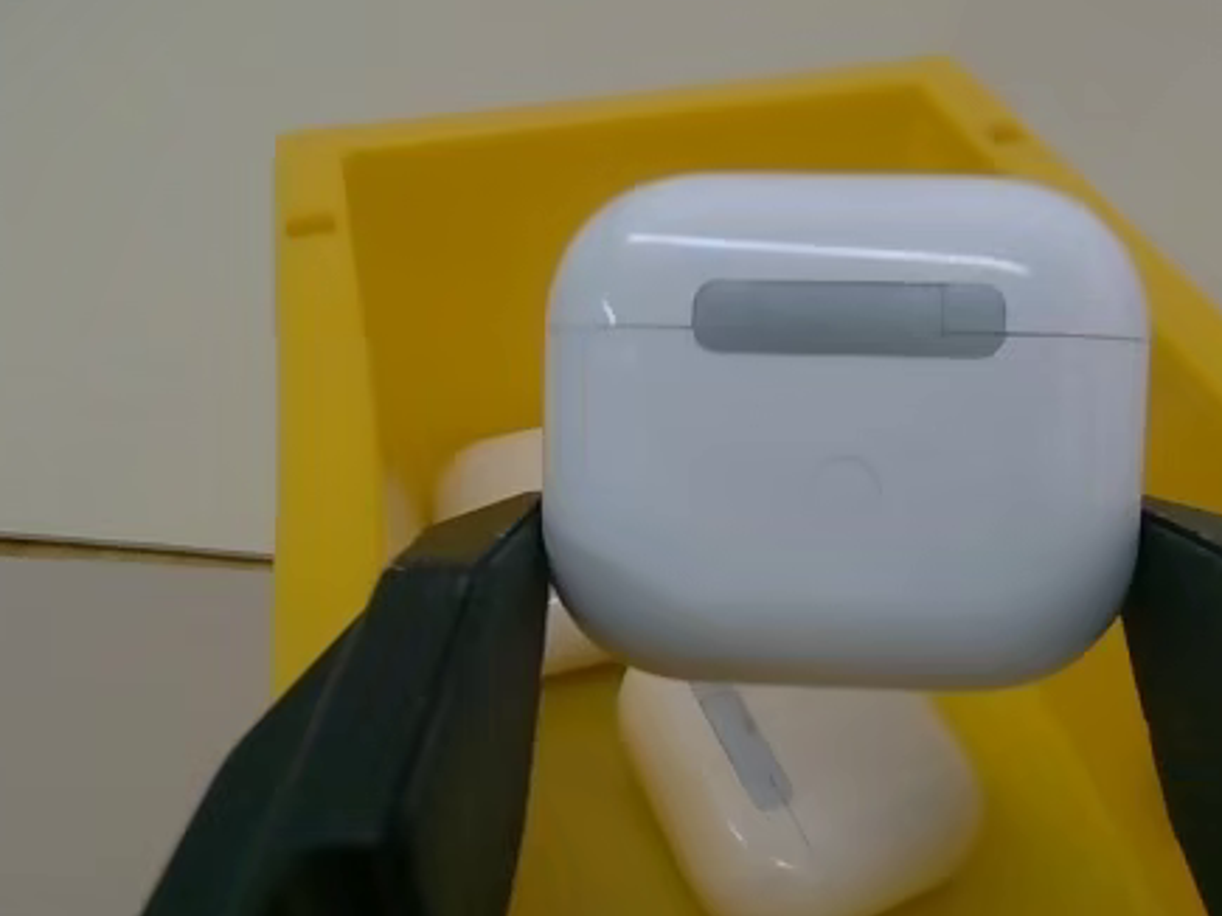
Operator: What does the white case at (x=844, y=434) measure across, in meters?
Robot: 0.050 m
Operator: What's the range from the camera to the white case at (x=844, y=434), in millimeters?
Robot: 90 mm
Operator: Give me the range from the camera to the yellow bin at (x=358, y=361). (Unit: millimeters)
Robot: 142 mm
